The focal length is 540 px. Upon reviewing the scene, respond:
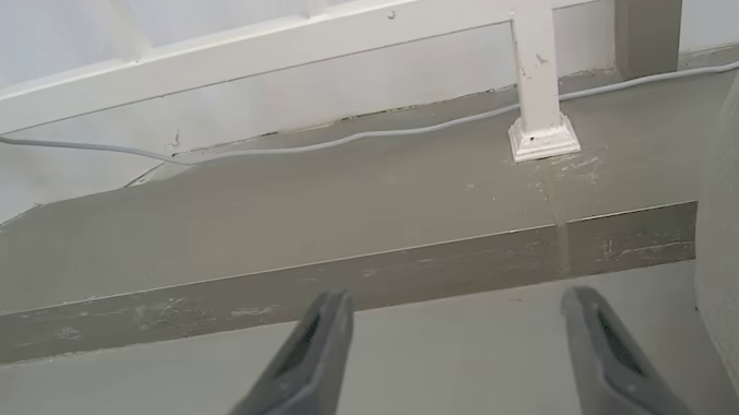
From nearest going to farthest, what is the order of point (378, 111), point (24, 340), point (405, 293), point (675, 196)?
point (675, 196)
point (405, 293)
point (24, 340)
point (378, 111)

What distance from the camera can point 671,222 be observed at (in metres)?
0.47

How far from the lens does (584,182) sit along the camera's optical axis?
52.7cm

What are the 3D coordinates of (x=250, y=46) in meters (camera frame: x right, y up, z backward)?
(-0.114, 0.157, -0.564)

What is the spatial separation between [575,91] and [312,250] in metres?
0.41

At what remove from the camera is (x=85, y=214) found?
79.7 cm

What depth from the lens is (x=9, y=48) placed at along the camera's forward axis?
83.2 centimetres

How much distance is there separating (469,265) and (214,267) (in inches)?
10.74

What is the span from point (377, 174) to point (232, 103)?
32.8cm

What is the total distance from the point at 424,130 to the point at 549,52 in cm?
21.3

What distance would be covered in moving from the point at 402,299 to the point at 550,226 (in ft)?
0.56

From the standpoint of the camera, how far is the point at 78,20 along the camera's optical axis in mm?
827

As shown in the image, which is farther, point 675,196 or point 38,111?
point 38,111

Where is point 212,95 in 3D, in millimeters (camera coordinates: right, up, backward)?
(-233, 166, -865)

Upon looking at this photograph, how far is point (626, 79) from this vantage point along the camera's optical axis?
0.70 metres

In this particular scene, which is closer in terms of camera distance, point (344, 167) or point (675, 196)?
point (675, 196)

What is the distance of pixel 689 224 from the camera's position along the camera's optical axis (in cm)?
46.8

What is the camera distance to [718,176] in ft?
0.92

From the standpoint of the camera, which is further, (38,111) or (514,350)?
(38,111)

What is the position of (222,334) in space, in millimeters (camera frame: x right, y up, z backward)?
(-163, -144, -613)

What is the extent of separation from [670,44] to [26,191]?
941mm

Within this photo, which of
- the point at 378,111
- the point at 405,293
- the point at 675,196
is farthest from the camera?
the point at 378,111

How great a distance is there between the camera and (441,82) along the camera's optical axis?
31.82 inches
